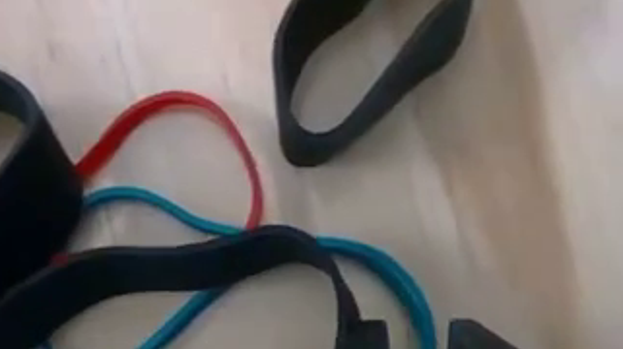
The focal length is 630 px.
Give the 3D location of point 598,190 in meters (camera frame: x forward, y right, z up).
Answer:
(0.123, 0.058, -0.003)

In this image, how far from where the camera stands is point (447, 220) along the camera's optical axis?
12.2cm

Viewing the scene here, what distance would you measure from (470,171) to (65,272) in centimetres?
7.7

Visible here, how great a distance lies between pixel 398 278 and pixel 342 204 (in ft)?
0.060

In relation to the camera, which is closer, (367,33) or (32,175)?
(32,175)

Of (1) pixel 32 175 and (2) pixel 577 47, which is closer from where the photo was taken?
(1) pixel 32 175

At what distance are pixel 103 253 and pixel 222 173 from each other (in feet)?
0.087

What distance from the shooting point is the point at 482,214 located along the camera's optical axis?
0.401 ft

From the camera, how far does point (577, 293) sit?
0.387 ft

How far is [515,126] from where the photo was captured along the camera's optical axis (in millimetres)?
126

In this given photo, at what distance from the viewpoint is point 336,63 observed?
0.424ft

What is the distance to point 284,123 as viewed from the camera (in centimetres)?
11.5

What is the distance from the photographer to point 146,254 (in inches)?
4.51

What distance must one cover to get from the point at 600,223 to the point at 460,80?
41mm

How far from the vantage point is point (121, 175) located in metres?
0.125

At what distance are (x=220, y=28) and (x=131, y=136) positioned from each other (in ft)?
0.093

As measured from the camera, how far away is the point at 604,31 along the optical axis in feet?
0.430

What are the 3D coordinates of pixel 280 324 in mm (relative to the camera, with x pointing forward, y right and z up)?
(117, -6, -28)

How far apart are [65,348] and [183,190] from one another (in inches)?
1.43

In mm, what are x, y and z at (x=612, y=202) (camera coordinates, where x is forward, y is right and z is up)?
(122, 61, -6)

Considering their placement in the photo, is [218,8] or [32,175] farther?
[218,8]
